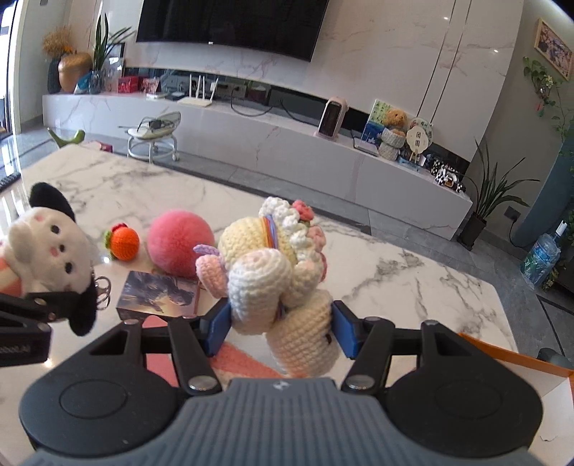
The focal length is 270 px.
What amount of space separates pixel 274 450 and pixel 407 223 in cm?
166.5

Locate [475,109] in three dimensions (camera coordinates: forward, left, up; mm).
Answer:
(1210, -1209, 836)

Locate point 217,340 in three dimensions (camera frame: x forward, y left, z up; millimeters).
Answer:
(98, 26, -38)

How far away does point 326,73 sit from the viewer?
133.5 cm

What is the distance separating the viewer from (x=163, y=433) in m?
0.037

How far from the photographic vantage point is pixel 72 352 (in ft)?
0.646

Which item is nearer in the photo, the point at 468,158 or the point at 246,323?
the point at 246,323

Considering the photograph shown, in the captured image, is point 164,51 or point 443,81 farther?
point 164,51

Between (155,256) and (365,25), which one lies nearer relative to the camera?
(155,256)

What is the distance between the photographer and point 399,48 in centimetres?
114.0

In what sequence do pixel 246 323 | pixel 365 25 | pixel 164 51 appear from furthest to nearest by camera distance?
pixel 164 51, pixel 365 25, pixel 246 323

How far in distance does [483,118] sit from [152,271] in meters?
1.902

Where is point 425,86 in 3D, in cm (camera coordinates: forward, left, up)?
(123.5, -84.4, 92.6)

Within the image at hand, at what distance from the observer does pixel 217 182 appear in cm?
134.8

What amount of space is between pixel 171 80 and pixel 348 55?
116.5 cm

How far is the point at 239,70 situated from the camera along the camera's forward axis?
1.409m

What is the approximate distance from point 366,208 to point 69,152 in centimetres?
145.4

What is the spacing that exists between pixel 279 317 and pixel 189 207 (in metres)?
0.369

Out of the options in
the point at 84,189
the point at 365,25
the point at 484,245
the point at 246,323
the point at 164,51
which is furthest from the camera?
the point at 484,245

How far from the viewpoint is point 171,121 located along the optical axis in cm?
126.3

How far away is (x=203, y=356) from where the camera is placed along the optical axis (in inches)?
2.74

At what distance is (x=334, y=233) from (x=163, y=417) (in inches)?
17.95

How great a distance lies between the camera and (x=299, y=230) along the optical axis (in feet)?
0.404
